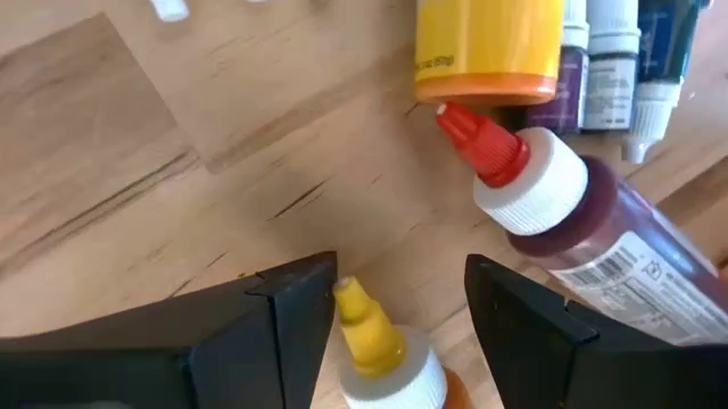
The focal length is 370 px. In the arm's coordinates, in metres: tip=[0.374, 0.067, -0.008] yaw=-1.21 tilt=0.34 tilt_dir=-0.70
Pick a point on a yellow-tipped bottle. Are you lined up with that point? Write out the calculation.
Yellow-tipped bottle: pixel (373, 344)
Spot straight below the gripper: (401, 261)
Gap right in the picture ~ -0.015 m
Gap up in the picture ~ -0.016 m
Picture right, in the arm's axes = (cos(yaw), sin(yaw)) = (cos(-1.21), sin(-1.21)) = (0.353, -0.936)
Picture up, in the arm's axes = (-sin(yaw), cos(yaw)) = (0.936, 0.353)
Move = gap right * picture right + gap up * picture up = -0.015 * (0.353, -0.936) + (-0.016) * (0.936, 0.353) = (-0.020, 0.008) m
Goal = tip + move = (0.374, 0.067) + (-0.020, 0.008) = (0.354, 0.075) m
Length of the move = sqrt((-0.020)**2 + 0.008**2) = 0.022 m
Lined up (within 0.02 m)? 0.022 >= 0.02, so no
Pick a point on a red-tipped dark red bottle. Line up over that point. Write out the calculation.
Red-tipped dark red bottle: pixel (569, 205)
Spot straight below the gripper: (401, 261)
Gap right in the picture ~ 0.029 m
Gap up in the picture ~ 0.022 m
Picture right, in the arm's axes = (cos(yaw), sin(yaw)) = (cos(-1.21), sin(-1.21)) = (0.353, -0.936)
Picture up, in the arm's axes = (-sin(yaw), cos(yaw)) = (0.936, 0.353)
Move = gap right * picture right + gap up * picture up = 0.029 * (0.353, -0.936) + 0.022 * (0.936, 0.353) = (0.031, -0.019) m
Goal = tip + move = (0.374, 0.067) + (0.031, -0.019) = (0.405, 0.048) m
Length of the move = sqrt(0.031**2 + (-0.019)**2) = 0.036 m
Lined up already (within 0.02 m)? 0.036 >= 0.02, so no
